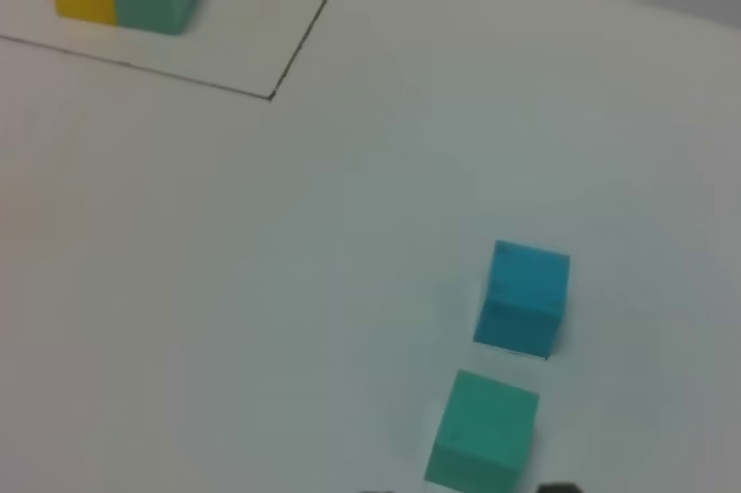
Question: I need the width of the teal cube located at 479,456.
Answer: roughly 4.0 cm

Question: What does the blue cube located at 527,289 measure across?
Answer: roughly 4.0 cm

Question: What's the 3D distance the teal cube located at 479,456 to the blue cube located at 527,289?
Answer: roughly 9.8 cm

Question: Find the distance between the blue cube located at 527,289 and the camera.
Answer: roughly 40.9 cm

